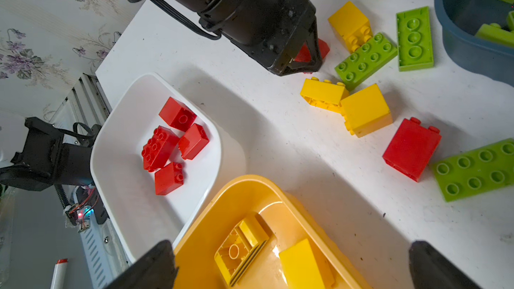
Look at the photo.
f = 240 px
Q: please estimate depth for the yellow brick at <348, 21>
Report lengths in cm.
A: about 27.1 cm
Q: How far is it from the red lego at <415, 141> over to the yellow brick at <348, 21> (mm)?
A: about 142 mm
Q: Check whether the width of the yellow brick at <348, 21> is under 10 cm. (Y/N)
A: Y
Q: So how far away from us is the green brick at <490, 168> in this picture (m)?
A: about 0.192 m
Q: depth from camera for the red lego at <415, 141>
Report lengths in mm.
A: about 202 mm
